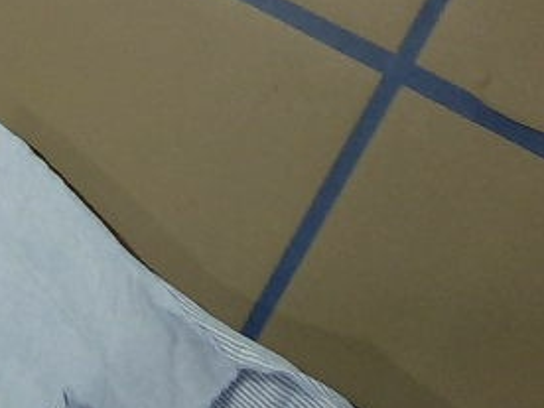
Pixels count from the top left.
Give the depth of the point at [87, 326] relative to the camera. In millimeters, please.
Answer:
465
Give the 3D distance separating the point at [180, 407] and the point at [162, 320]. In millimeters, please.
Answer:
42
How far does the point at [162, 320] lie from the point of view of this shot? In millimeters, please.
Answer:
436
